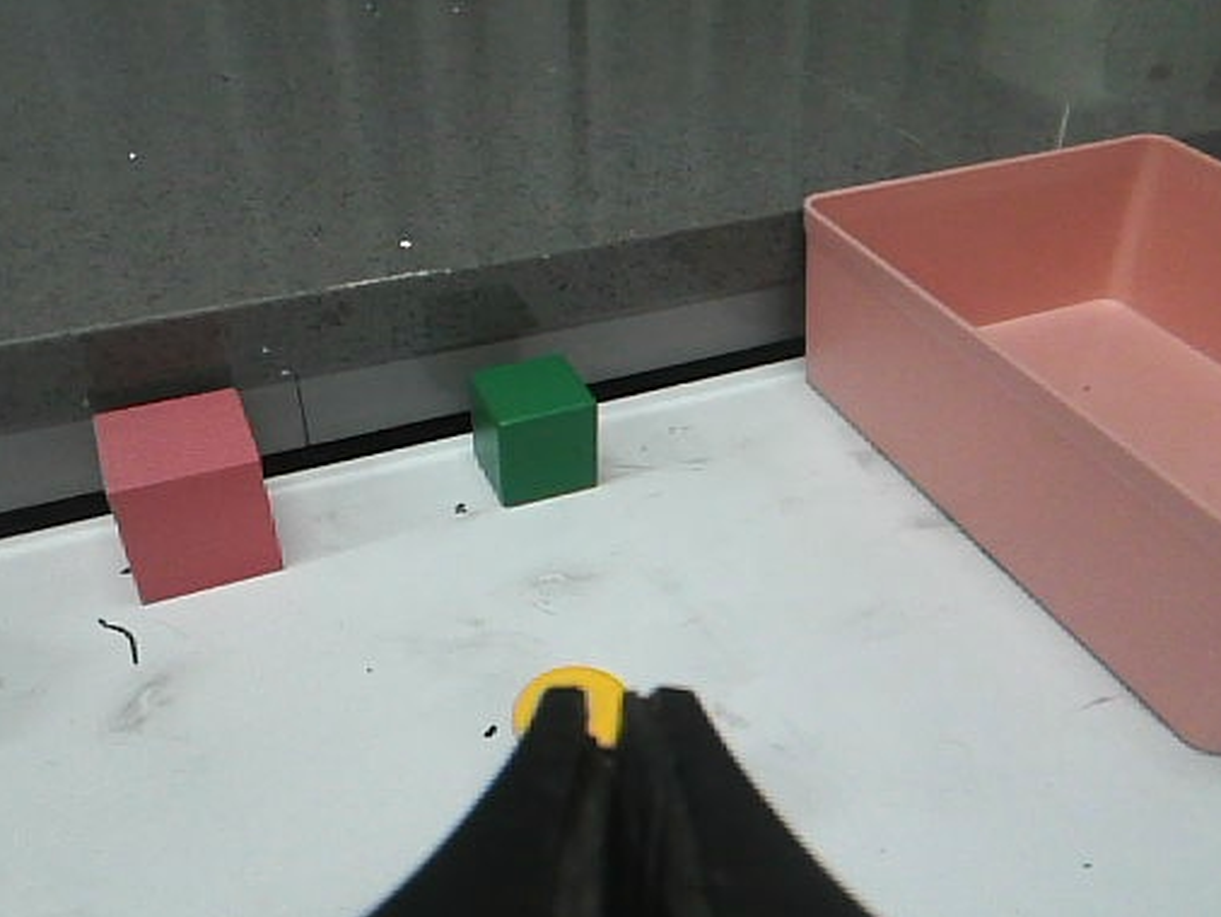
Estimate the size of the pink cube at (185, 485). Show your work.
Actual span: about 8.2 cm
Opposite edges: (166, 401), (208, 587)
Apparent span = sqrt((208 - 166)^2 + (587 - 401)^2) = 191 px
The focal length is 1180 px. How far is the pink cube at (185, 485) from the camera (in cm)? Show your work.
Distance = focal length * actual span / apparent span = 1180 * 8.2 / 191 = 50.7 cm
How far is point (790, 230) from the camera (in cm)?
61.1
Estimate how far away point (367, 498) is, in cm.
56.6
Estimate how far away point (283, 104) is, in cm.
70.8
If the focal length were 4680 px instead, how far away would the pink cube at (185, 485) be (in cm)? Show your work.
Distance = focal length * actual span / apparent span = 4680 * 8.2 / 191 = 200.9 cm
